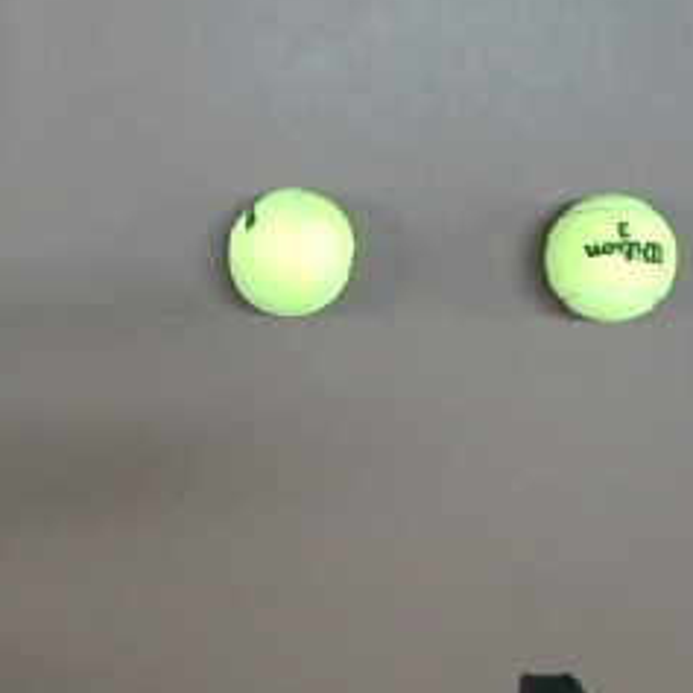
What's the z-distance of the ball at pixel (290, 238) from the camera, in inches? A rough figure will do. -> 23
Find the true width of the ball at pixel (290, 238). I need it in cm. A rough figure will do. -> 6
